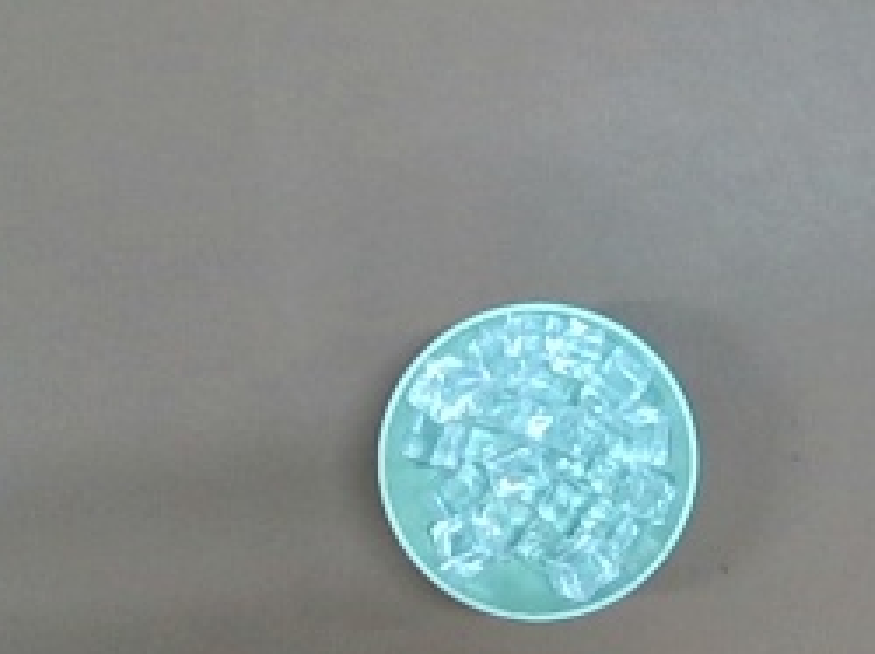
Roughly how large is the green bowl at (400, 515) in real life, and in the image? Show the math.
True span ≈ 13.6 cm
Opposite edges: (379, 463), (698, 463)
Span in pixels = 698 - 379 = 319 px
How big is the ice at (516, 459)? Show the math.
True span ≈ 11.3 cm
Opposite edges: (407, 459), (670, 459)
Span in pixels = 670 - 407 = 263 px
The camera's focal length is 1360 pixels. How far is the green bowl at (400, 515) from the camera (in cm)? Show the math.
Depth = focal length * true span / span in pixels = 1360 * 13.6 / 319 = 58.0 cm
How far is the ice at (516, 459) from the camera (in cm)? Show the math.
Depth = focal length * true span / span in pixels = 1360 * 11.3 / 263 = 58.4 cm
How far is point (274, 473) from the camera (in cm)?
61.8
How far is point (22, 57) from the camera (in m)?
0.606
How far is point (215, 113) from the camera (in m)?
0.609
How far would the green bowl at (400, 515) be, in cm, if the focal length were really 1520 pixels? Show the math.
Depth = focal length * true span / span in pixels = 1520 * 13.6 / 319 = 64.8 cm
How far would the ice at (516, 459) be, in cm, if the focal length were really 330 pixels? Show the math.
Depth = focal length * true span / span in pixels = 330 * 11.3 / 263 = 14.2 cm
